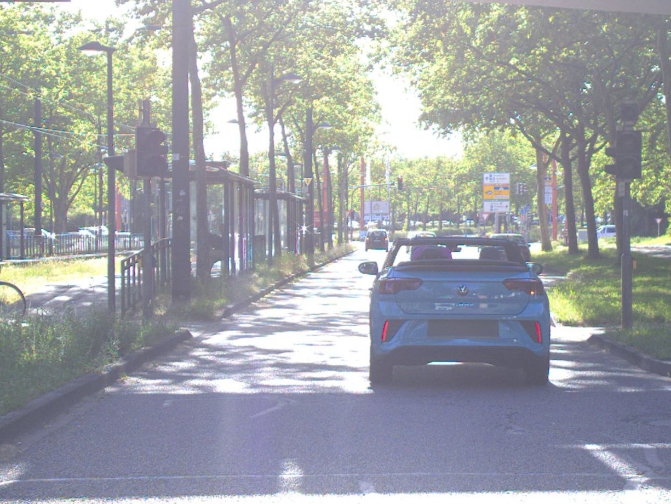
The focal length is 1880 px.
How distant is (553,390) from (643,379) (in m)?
1.85

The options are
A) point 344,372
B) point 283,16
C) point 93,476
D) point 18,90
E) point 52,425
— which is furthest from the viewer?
point 18,90

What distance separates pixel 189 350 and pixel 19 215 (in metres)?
49.2

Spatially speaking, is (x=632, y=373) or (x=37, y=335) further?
(x=632, y=373)

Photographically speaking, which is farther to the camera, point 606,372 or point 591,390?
point 606,372

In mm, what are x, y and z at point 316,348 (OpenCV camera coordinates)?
(-243, 1211, 23794)

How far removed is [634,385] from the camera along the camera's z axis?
1840 centimetres

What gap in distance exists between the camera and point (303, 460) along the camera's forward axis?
12144 mm

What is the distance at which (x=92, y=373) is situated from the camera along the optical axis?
56.7 feet

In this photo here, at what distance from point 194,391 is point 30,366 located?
5.11 ft

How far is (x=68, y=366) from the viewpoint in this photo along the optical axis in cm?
1746

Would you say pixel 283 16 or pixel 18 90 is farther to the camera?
pixel 18 90

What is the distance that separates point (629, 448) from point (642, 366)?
8357 mm

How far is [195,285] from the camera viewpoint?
33791mm

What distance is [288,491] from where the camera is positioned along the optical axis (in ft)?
35.2

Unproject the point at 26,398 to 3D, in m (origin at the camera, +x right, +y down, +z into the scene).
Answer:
(-2.36, 1.12, 14.40)

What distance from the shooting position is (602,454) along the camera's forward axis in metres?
12.6

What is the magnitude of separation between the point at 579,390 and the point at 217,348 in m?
6.93

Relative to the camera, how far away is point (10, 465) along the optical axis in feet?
39.5

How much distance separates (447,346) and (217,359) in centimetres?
475

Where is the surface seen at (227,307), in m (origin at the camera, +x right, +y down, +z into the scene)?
(-1.78, 0.91, 31.04)

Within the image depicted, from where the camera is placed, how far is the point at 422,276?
687 inches

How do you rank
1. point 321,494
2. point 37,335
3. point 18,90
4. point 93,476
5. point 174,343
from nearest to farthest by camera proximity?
point 321,494, point 93,476, point 37,335, point 174,343, point 18,90
